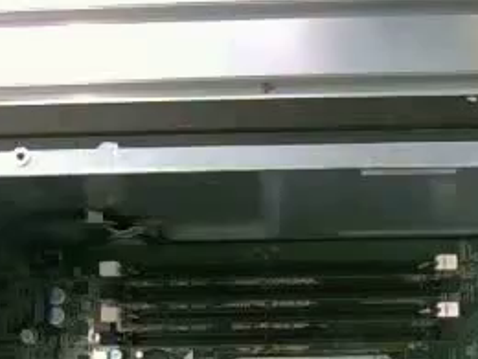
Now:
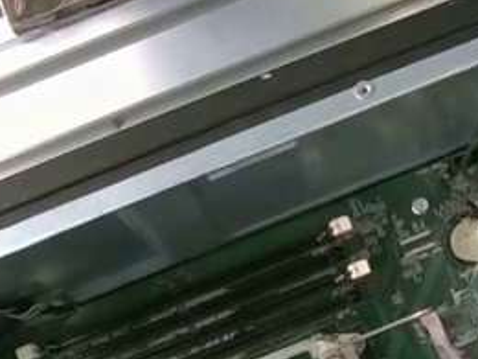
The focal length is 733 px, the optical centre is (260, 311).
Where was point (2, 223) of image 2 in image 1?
[173, 142]
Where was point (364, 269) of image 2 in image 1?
[453, 312]
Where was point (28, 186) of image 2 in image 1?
[211, 117]
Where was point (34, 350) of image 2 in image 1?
[116, 268]
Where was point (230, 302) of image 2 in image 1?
[313, 294]
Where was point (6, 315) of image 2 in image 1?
[106, 226]
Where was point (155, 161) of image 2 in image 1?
[337, 138]
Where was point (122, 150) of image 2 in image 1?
[310, 116]
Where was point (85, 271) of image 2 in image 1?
[195, 213]
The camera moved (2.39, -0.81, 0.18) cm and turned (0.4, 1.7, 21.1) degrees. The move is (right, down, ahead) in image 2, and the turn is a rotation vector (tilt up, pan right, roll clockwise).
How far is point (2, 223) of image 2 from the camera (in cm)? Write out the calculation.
Same point in image 1: (173, 142)
Lens distortion: small
Without the rotation = (173, 142) rotated by (-0.4, -1.7, -21.1) degrees = (97, 193)
Parallax in x = 97 − 2 = 95 px
Pixels from centre = 97 − 260 = -163 px
Depth = (focal length × move right − pixels from centre × move ahead) ÷ parallax = (733 × 2.39 − (-163) × 0.18) ÷ 95 = (1751.87 − (-29.34)) ÷ 95 = 1781.21 ÷ 95 = 18.7 cm
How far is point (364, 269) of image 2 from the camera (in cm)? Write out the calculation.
Same point in image 1: (453, 312)
Lens distortion: small
Without the rotation = (453, 312) rotated by (-0.4, -1.7, -21.1) degrees = (419, 252)
Parallax in x = 419 − 364 = 55 px
Pixels from centre = 419 − 260 = 159 px
Depth = (focal length × move right − pixels from centre × move ahead) ÷ parallax = (733 × 2.39 − 159 × 0.18) ÷ 55 = (1751.87 − 28.62) ÷ 55 = 1723.25 ÷ 55 = 31.3 cm
